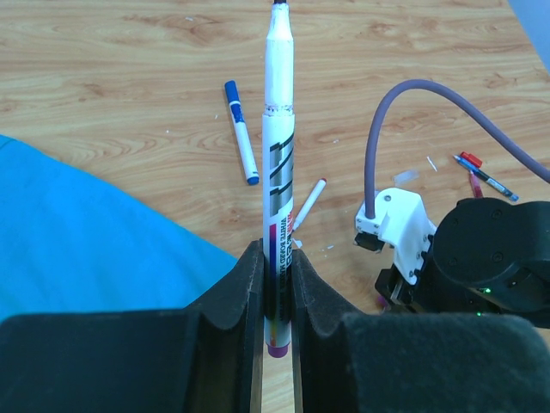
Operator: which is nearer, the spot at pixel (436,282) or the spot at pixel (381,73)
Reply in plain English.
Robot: The closer one is the spot at pixel (436,282).
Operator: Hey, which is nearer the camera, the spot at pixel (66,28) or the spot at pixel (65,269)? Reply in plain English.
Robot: Closer: the spot at pixel (65,269)
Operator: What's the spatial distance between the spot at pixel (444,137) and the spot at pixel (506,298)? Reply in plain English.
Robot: Best guess: 39.4 cm.
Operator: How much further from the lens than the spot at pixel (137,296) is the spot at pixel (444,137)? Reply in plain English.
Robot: Roughly 21.0 cm.
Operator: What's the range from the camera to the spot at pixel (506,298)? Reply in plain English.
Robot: The camera is 19.3 cm from the spot at pixel (506,298).
